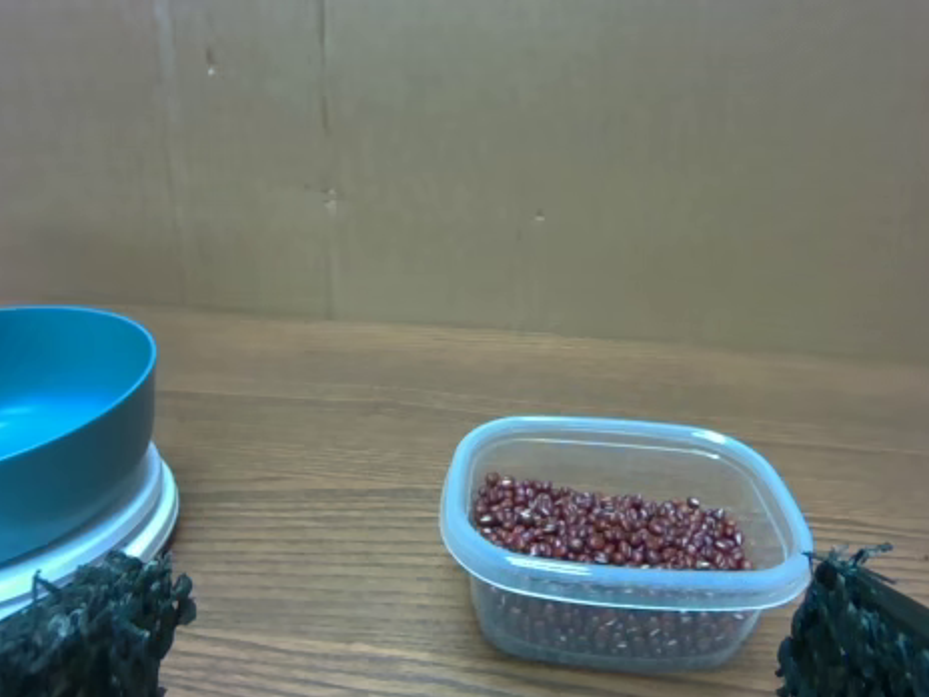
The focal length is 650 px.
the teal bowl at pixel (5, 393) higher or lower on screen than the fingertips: higher
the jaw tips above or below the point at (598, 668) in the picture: above
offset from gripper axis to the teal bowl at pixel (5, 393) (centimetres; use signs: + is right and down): (-27.7, 9.9)
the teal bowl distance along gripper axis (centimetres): 25.0
